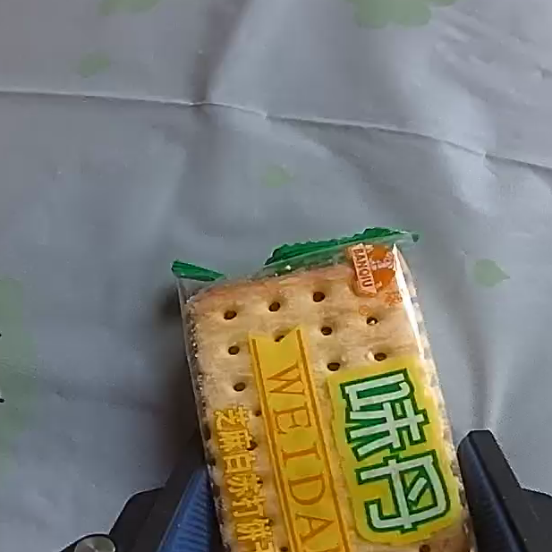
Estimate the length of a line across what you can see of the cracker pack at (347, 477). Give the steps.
Real size ≈ 4.7 cm
Edges: (217, 507), (455, 454)
Size in the image = √((455 − 217)² + (507 − 454)²) = 244 px
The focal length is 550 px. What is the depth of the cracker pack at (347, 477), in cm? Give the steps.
Depth = focal length × real size / size in the image = 550 × 4.7 / 244 = 10.6 cm
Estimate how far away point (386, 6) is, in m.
0.16
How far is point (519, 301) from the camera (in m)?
0.13
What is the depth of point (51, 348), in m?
0.13
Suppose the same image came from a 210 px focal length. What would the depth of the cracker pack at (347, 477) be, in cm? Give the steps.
Depth = focal length × real size / size in the image = 210 × 4.7 / 244 = 4.0 cm
